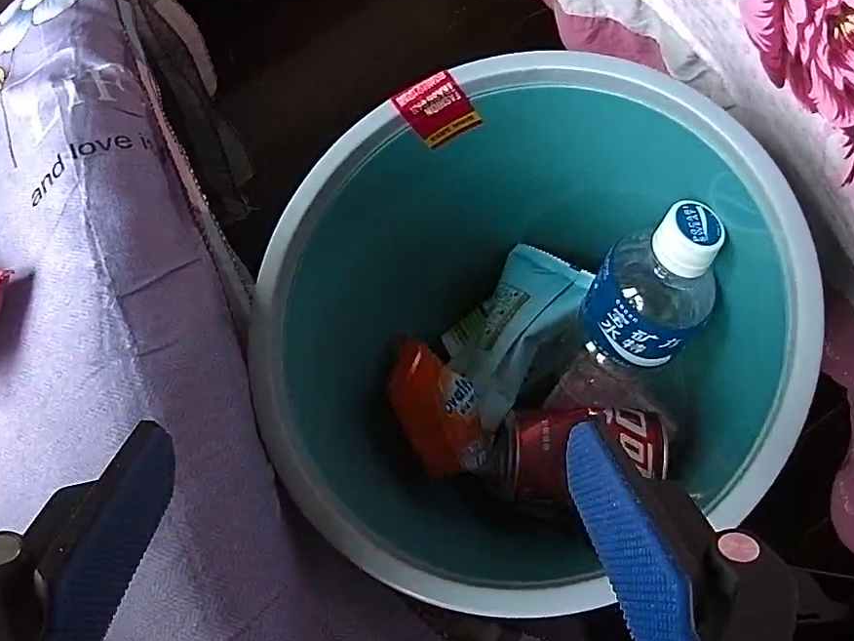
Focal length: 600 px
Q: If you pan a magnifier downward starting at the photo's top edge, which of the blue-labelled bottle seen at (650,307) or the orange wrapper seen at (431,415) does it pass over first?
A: The blue-labelled bottle
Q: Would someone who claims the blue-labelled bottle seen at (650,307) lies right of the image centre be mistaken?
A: No
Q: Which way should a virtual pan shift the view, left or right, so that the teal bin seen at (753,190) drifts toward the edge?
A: Left
